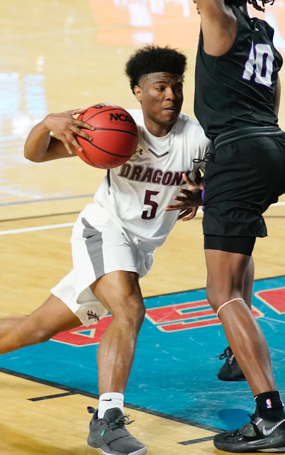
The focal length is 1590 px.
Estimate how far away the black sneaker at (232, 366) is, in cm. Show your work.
Opposite edges: (227, 347), (244, 381)
Physical size parallel to the image plane ≈ 21.8 cm
Size in pixels = √((244 − 227)² + (381 − 347)²) = 38 px
Depth = focal length × physical size / size in pixels = 1590 × 21.8 / 38 = 912.2 cm
